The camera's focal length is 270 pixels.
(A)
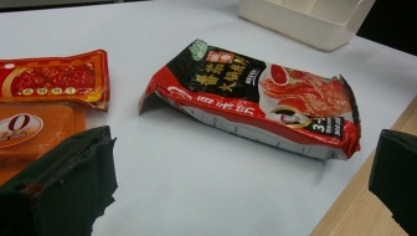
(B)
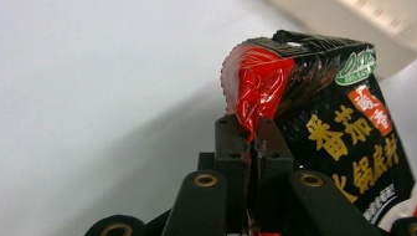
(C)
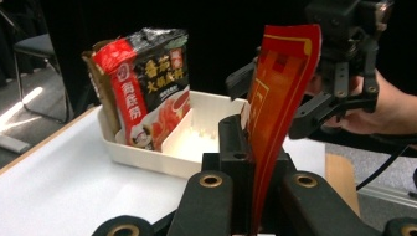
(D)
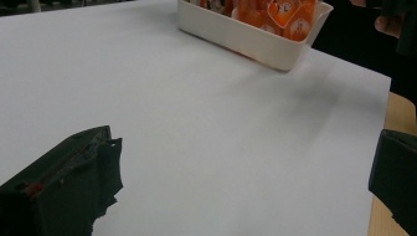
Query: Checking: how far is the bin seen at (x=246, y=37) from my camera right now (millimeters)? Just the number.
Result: 410
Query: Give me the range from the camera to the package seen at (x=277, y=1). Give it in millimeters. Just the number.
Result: 386
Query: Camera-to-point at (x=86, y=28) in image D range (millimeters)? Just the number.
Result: 409
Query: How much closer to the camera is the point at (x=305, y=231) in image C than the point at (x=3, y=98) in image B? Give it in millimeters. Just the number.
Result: 131
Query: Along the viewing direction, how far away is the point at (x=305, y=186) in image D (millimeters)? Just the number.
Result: 230
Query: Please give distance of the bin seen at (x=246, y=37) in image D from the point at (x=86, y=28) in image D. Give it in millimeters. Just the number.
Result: 238
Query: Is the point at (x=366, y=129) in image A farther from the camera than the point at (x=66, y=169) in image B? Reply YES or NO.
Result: YES
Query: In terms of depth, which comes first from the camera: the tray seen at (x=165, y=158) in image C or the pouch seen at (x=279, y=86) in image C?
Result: pouch
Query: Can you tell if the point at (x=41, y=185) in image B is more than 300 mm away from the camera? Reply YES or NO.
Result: NO
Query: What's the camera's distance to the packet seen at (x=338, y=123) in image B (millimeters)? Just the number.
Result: 131
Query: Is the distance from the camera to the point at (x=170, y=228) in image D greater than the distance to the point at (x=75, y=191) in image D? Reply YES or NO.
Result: YES
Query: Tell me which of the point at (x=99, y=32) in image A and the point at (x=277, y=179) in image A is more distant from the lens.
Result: point at (x=99, y=32) in image A
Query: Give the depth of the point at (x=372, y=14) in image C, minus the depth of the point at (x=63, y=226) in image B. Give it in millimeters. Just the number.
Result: 74
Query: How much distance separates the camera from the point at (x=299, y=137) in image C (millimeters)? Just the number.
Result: 206
